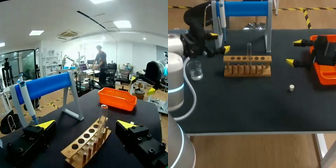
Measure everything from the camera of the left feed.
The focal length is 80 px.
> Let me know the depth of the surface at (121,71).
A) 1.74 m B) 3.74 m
B) 3.74 m
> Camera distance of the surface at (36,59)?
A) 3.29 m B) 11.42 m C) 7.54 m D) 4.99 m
D) 4.99 m
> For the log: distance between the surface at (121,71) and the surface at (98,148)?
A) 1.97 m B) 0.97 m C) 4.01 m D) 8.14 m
C) 4.01 m
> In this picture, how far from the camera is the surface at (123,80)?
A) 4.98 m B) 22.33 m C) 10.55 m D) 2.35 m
D) 2.35 m
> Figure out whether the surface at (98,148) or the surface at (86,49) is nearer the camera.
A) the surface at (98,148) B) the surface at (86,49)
A) the surface at (98,148)
